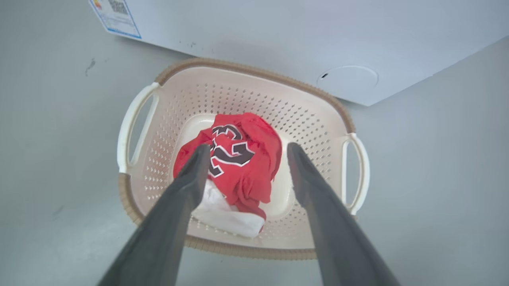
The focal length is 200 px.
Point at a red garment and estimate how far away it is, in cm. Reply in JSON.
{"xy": [241, 136], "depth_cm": 31.4}
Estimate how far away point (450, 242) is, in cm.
45.6
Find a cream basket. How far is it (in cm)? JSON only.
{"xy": [204, 87], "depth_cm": 32.1}
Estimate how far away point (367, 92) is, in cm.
42.1
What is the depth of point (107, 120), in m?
0.376
